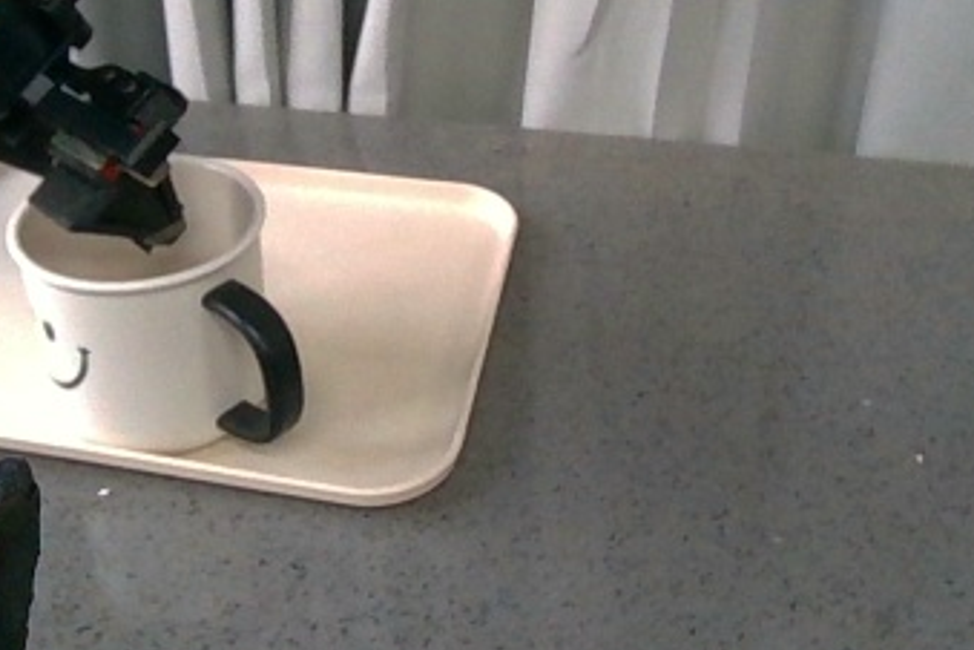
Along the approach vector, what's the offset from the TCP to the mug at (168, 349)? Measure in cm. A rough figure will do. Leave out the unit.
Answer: 26
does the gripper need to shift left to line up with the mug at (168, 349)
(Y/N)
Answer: Y.
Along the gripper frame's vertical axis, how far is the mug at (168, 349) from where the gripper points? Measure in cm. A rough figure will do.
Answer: 17 down
